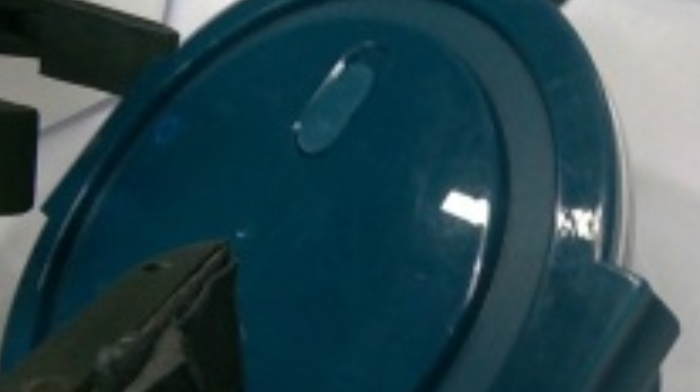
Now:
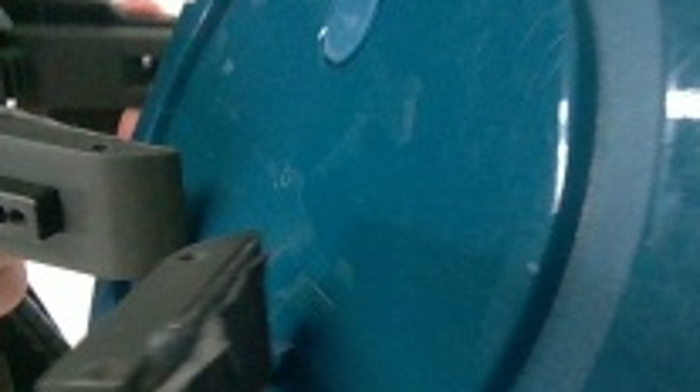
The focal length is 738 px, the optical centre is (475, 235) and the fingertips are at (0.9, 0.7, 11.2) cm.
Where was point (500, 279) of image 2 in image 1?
[425, 336]
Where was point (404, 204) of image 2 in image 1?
[355, 272]
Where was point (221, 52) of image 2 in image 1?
[190, 112]
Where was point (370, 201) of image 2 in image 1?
[327, 265]
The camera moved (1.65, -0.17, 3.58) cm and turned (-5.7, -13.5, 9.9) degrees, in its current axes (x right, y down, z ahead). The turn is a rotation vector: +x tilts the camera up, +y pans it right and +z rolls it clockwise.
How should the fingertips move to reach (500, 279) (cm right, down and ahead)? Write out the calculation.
Same point in image 1: (425, 336)
Lens distortion: small
With the camera's turn undone = (425, 336) rotated by (5.7, 13.5, -9.9) degrees = (611, 255)
Parallax in x = 611 − 500 = 111 px
Pixels from centre = 611 − 475 = 136 px
Depth = (focal length × move right − pixels from centre × move ahead) / parallax = (738 × 1.65 − 136 × 3.58) / 111 = (1217.7 − 486.88) / 111 = 730.82 / 111 = 6.6 cm
Right of the camera = (x − centre x) × depth / focal length = (500 − 475) × 6.6 / 738 = 0.2 cm
Down from the camera = (y − centre y) × depth / focal length = (279 − 235) × 6.6 / 738 = 0.4 cm
Offset = (right, down, depth) − fingertips = (0.2, 0.4, 6.6) − (0.9, 0.7, 11.2) = (-0.7, -0.3, -4.6) cm
If I closed now, would that point be between the fingertips? maybe
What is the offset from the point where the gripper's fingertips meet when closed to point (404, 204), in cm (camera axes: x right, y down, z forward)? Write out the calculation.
Same point in image 1: (355, 272)
Lens distortion: small
With the camera's turn undone = (355, 272) rotated by (5.7, 13.5, -9.9) degrees = (531, 203)
Parallax in x = 531 − 404 = 127 px
Pixels from centre = 531 − 475 = 56 px
Depth = (focal length × move right − pixels from centre × move ahead) / parallax = (738 × 1.65 − 56 × 3.58) / 127 = (1217.7 − 200.48) / 127 = 1017.22 / 127 = 8.0 cm
Right of the camera = (x − centre x) × depth / focal length = (404 − 475) × 8.0 / 738 = -0.8 cm
Down from the camera = (y − centre y) × depth / focal length = (204 − 235) × 8.0 / 738 = -0.3 cm
Offset = (right, down, depth) − fingertips = (-0.8, -0.3, 8.0) − (0.9, 0.7, 11.2) = (-1.7, -1.0, -3.2) cm
If I closed now, would that point be between the fingertips? no
